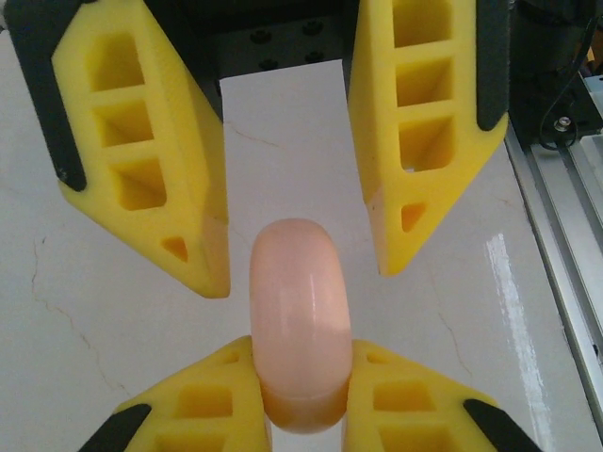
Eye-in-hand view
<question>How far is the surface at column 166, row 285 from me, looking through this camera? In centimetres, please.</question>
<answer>Roughly 34 centimetres from the viewpoint.</answer>
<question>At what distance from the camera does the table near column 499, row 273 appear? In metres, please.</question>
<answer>The camera is 0.30 metres from the table near column 499, row 273.</answer>
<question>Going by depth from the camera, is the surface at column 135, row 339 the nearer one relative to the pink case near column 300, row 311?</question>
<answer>no</answer>
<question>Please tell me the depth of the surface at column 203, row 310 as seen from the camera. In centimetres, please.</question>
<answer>It's 33 centimetres away.</answer>
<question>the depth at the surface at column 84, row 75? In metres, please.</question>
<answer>Estimated at 0.07 metres.</answer>
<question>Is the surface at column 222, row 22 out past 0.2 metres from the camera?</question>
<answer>no</answer>
